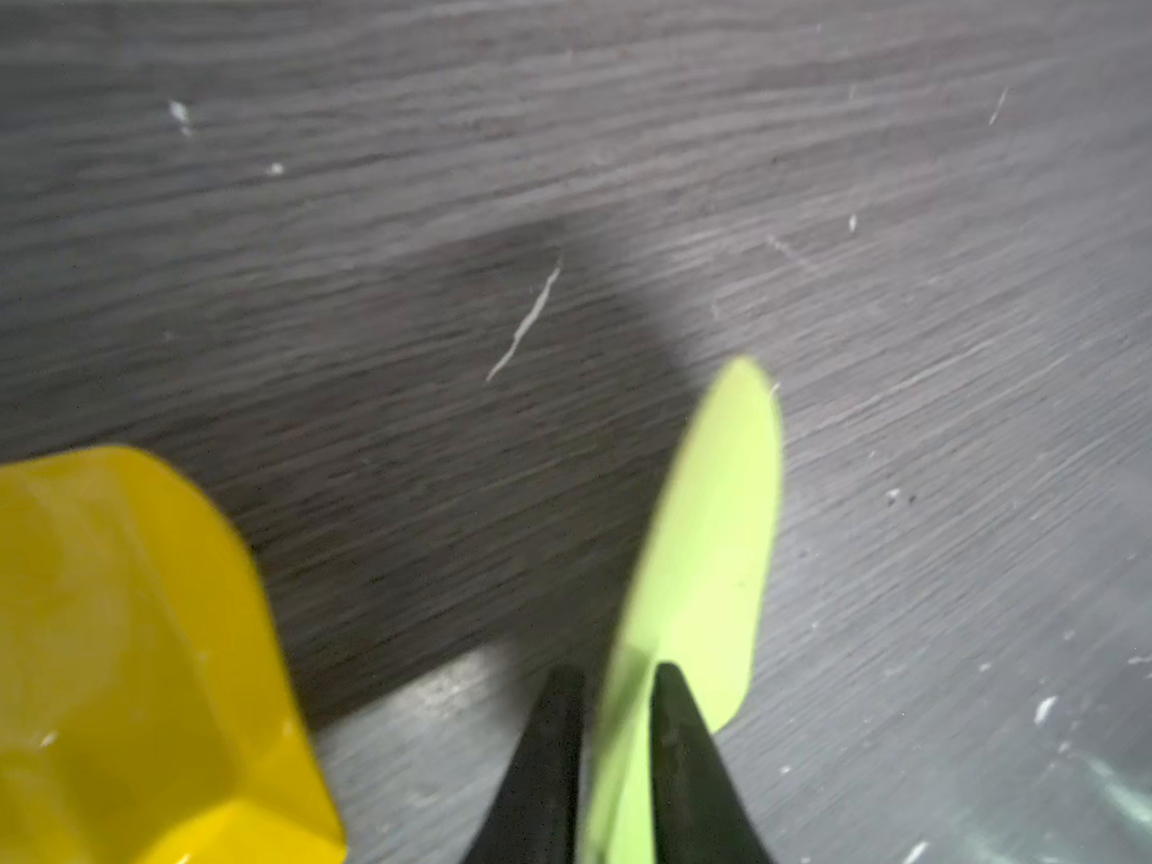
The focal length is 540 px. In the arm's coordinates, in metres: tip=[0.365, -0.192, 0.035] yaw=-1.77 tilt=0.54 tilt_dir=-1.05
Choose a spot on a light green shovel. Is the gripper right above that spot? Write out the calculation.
Light green shovel: at (711, 602)
Going straight down, the gripper lands at: (607, 700)
Offset right in the picture ≈ 0.027 m
Offset up in the picture ≈ 0.008 m
Picture right, in the arm's axes = (cos(yaw), sin(yaw)) = (cos(-1.77), sin(-1.77)) = (-0.198, -0.980)
Picture up, in the arm's axes = (-sin(yaw), cos(yaw)) = (0.980, -0.198)
Move = offset right × picture right + offset up × picture up = 0.027 × (-0.198, -0.980) + 0.008 × (0.980, -0.198) = (0.002, -0.028) m
Goal = tip + move = (0.365, -0.192) + (0.002, -0.028) = (0.367, -0.220) m
Length of the move = √(0.002² + (-0.028)²) = 0.028 m
Lined up (within 0.02 m)? 0.028 ≥ 0.02, so no
